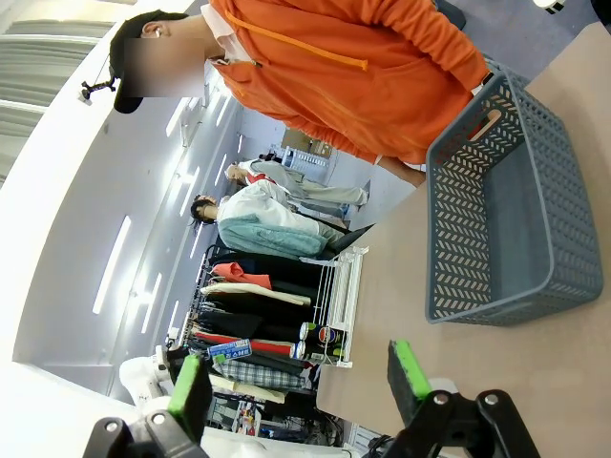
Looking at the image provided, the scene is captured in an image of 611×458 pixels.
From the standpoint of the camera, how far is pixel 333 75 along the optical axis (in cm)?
61.3

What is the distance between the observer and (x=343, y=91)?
629 millimetres

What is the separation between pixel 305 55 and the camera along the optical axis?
1.933 ft

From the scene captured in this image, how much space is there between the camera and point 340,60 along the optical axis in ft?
1.88

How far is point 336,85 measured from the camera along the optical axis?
624mm

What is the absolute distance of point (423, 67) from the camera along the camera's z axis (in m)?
0.58

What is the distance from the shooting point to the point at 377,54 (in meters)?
0.57

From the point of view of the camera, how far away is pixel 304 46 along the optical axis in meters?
0.56

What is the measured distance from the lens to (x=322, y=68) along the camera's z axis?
601 mm
